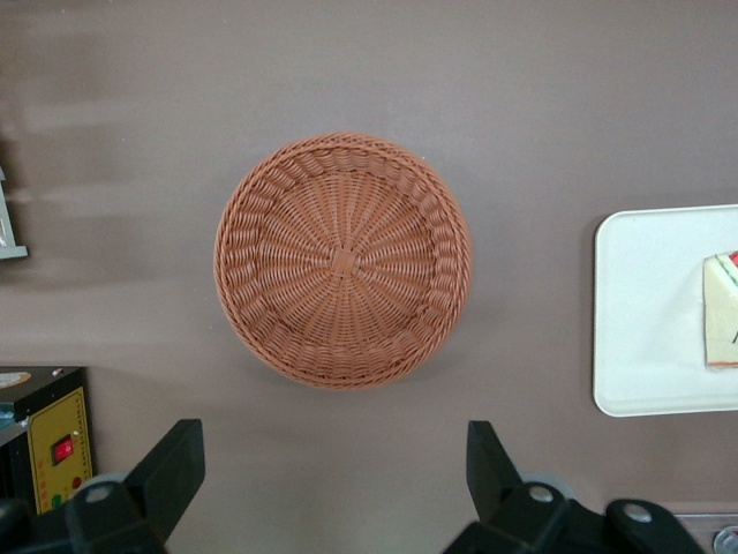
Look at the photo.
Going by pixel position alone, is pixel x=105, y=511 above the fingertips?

No.

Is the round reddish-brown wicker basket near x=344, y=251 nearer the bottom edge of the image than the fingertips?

No.

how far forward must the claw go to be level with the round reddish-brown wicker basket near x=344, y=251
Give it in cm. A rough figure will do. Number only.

39

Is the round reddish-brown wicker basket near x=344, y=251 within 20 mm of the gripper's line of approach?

No.

